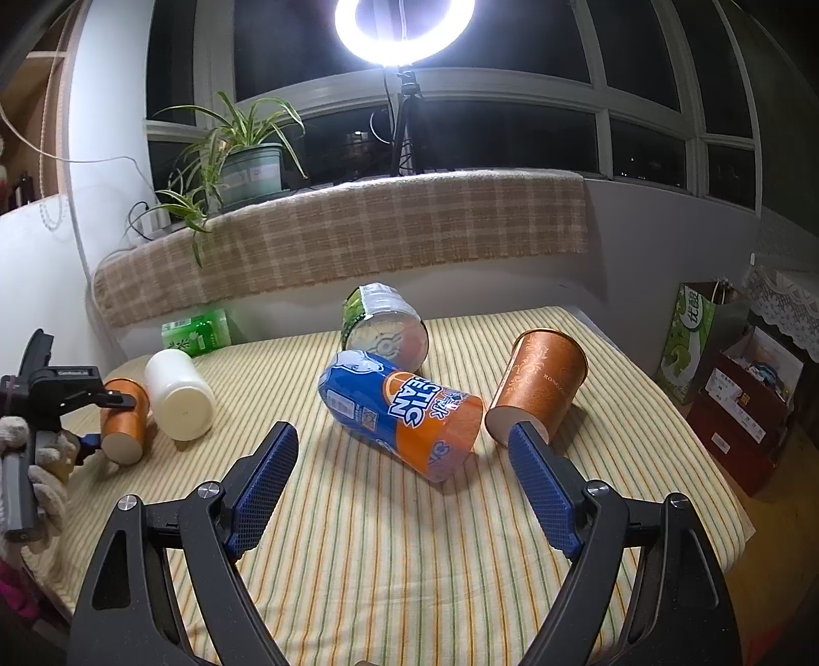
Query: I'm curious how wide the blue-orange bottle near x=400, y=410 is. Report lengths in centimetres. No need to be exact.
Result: Around 5 centimetres.
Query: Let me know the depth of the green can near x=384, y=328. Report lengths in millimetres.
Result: Around 285 millimetres.
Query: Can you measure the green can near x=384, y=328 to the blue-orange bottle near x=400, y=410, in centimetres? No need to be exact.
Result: Around 10 centimetres.
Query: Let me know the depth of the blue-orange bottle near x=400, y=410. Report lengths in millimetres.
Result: Around 201 millimetres.
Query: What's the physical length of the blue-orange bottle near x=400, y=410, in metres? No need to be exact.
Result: Around 0.13 metres.
